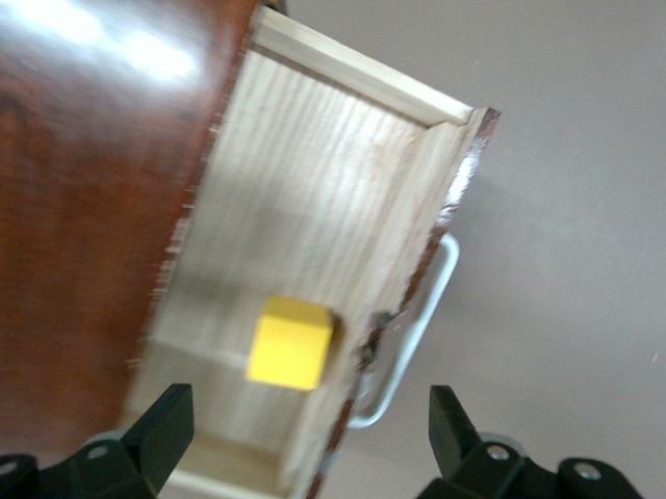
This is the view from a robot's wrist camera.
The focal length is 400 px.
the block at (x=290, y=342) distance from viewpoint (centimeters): 28.8
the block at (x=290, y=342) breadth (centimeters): 5.3
